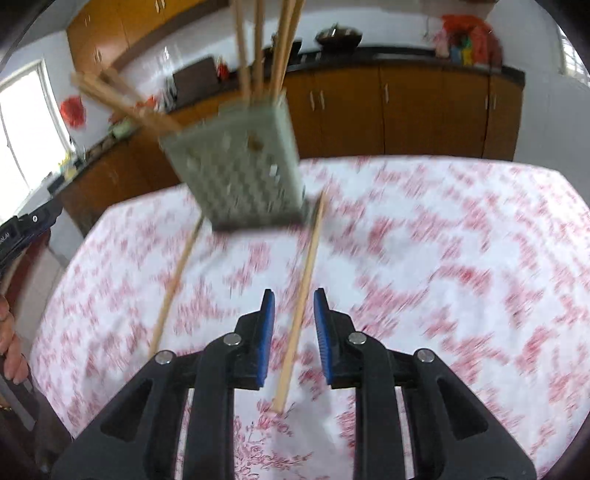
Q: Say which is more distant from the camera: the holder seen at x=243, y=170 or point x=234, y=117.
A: The holder seen at x=243, y=170, it's more distant.
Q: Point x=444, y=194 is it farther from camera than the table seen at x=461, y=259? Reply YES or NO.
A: YES
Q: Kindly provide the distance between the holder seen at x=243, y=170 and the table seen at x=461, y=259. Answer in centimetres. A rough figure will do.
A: Best guess: 24 centimetres.
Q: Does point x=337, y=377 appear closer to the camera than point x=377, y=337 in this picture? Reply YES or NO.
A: YES
